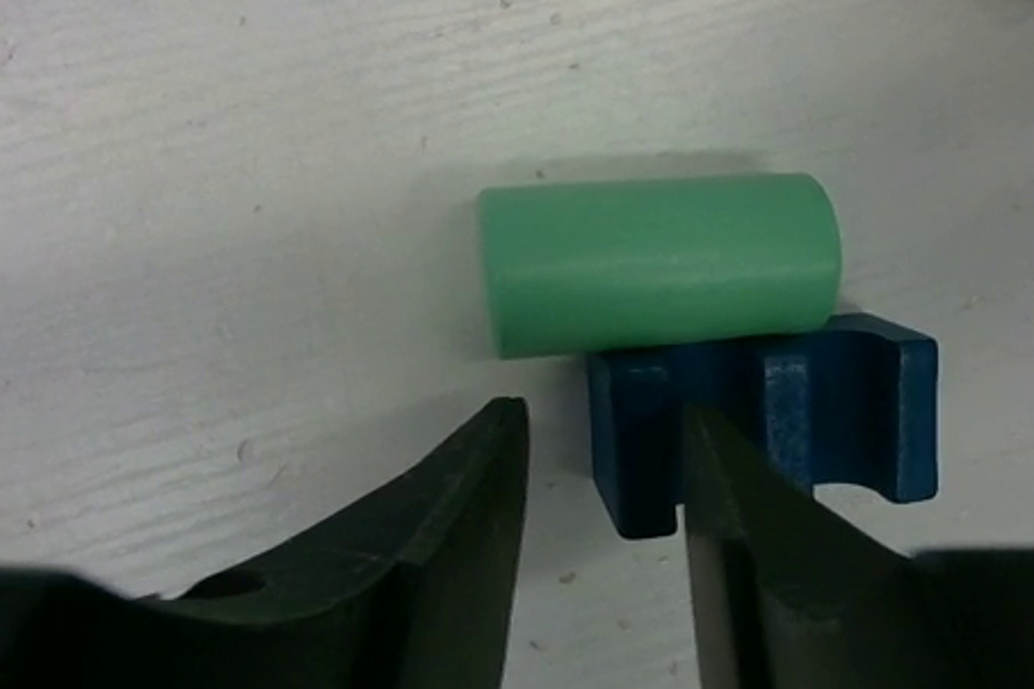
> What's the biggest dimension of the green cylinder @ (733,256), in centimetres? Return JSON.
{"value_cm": 5.9}
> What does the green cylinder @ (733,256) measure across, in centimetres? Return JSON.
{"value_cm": 2.7}
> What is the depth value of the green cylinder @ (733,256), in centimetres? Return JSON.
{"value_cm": 14.7}
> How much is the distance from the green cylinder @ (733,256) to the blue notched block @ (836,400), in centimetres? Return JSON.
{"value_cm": 3.2}
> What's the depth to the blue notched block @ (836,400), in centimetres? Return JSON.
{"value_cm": 15.6}
